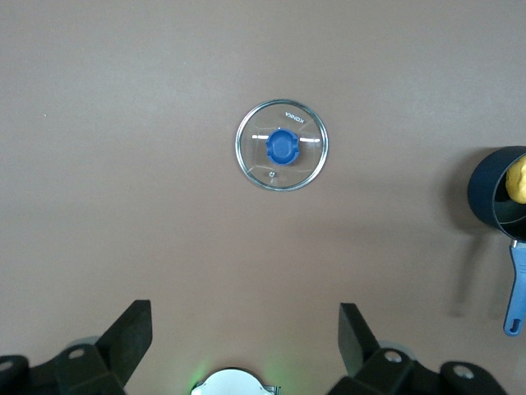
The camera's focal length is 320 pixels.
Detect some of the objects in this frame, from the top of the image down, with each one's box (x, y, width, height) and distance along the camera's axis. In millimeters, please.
glass pot lid: [236, 99, 92, 92]; 549 mm
blue saucepan: [468, 146, 58, 191]; 547 mm

